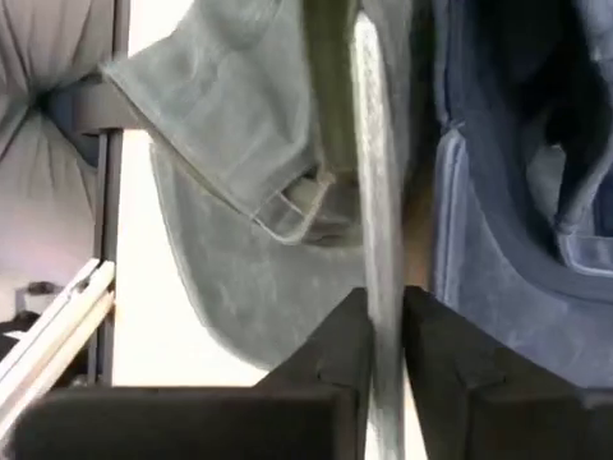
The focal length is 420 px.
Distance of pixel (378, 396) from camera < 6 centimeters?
no
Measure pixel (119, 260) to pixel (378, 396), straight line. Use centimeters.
Pixel (119, 260) and pixel (378, 396) are 21.3 centimeters apart.
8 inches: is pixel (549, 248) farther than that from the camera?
no
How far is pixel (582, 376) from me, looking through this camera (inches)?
The estimated depth of pixel (582, 376) from the camera is 4.9 inches.
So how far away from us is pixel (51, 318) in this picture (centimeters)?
Relative to the camera, pixel (51, 318) sits at a depth of 24.0 centimeters.
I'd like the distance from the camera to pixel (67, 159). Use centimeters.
In this image, the depth of pixel (67, 159) is roughly 62.0 centimeters.
